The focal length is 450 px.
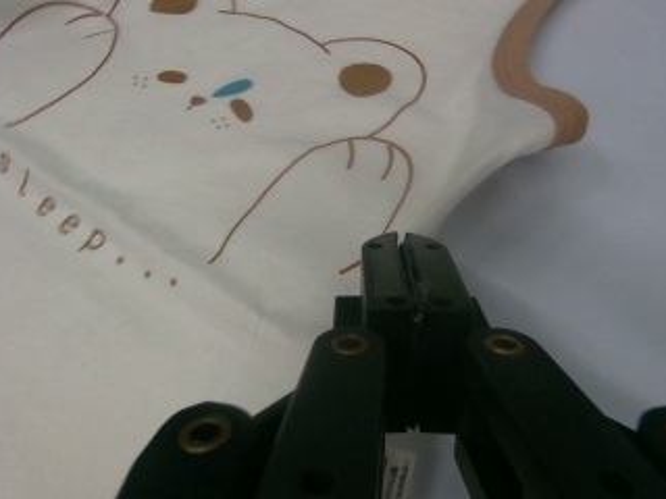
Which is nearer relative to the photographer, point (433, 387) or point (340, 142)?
point (433, 387)

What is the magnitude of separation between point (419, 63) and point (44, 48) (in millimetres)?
175

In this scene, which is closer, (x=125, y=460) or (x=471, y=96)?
(x=125, y=460)

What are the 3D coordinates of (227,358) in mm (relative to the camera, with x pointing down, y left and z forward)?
(27, 26, 114)

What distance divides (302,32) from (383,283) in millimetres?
150

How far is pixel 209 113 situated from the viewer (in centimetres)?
18.0

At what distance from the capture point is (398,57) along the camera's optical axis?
0.584 feet

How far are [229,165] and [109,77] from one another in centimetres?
8.1

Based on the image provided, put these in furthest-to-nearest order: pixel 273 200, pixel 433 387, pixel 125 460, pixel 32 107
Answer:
pixel 32 107 > pixel 273 200 > pixel 125 460 > pixel 433 387

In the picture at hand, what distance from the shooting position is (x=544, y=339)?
0.393 feet

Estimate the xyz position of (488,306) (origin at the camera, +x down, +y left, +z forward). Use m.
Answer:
(0.016, -0.044, 0.126)

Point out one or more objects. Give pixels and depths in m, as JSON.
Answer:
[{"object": "bear drawing", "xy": [227, 94], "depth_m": 0.183}, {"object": "white tag", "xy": [408, 464], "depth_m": 0.090}]

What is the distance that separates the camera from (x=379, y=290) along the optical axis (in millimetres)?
83

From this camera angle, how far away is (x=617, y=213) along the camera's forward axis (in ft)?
0.435

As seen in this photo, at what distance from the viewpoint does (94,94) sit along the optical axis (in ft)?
0.644

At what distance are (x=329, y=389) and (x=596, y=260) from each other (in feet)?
0.335

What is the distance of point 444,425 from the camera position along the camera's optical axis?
0.254 ft

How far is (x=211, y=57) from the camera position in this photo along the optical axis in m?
0.196
